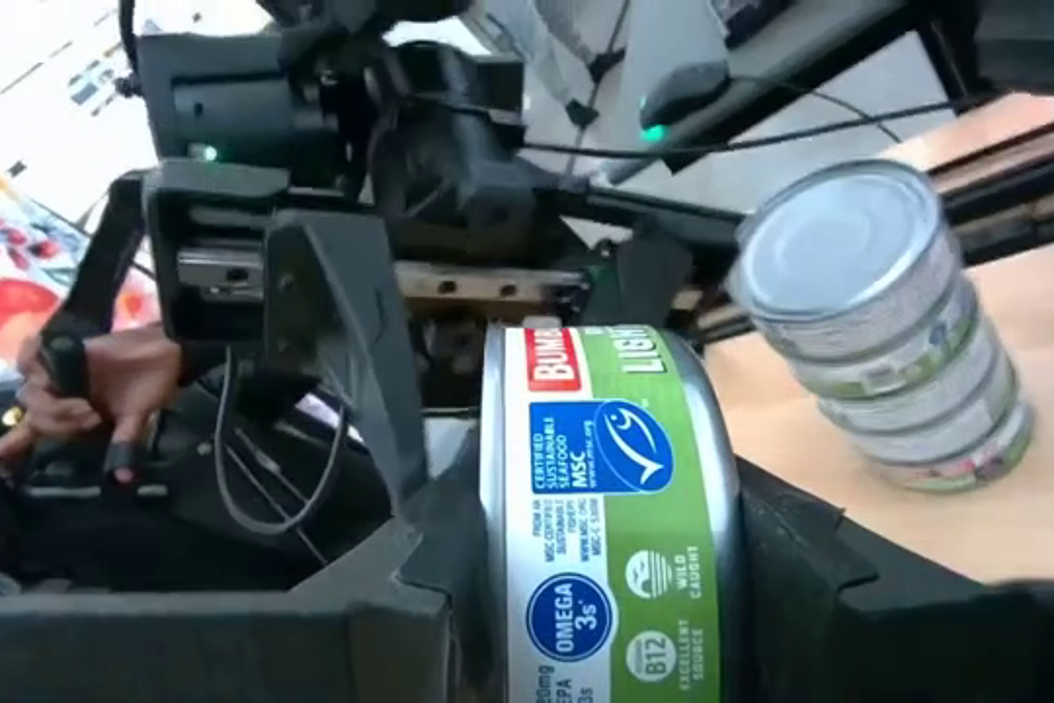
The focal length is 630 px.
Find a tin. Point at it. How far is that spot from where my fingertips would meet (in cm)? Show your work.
Where the fingertips would meet: pixel (601, 467), depth ≈ 10.9 cm
Tin: pixel (604, 528), depth ≈ 8.0 cm
Ahead = object depth - fingertip depth = 8.0 - 10.9 = -2.9 cm
Right of the fingertips ≈ -0.2 cm
Down from the fingertips ≈ 0.3 cm
Total distance = √(ahead² + right² + down²) = √((-2.9)² + (-0.2)² + 0.3²) = 2.9 cm
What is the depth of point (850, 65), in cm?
61.0
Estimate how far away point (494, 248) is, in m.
0.20
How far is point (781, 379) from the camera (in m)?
0.44
